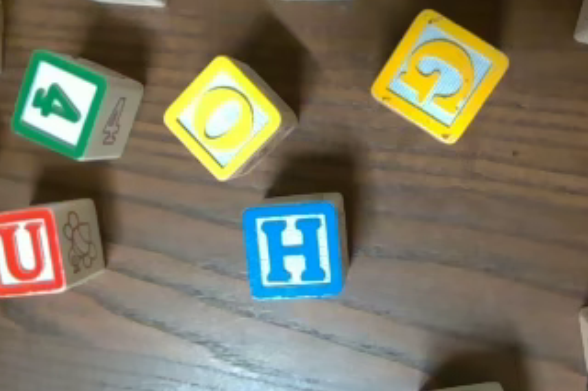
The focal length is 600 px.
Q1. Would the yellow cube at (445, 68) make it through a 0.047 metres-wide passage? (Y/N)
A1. Y.

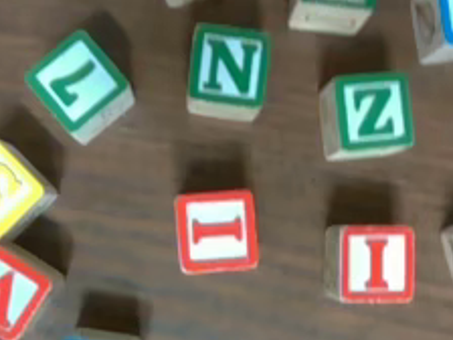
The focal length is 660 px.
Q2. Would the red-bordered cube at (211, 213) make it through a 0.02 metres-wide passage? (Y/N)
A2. N.

